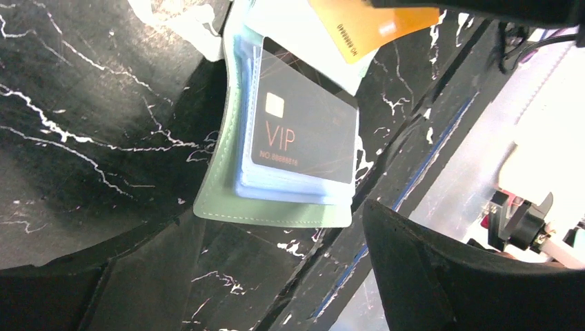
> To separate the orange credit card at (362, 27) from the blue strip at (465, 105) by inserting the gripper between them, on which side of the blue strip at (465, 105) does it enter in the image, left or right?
left
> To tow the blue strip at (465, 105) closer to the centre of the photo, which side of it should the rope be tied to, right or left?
left
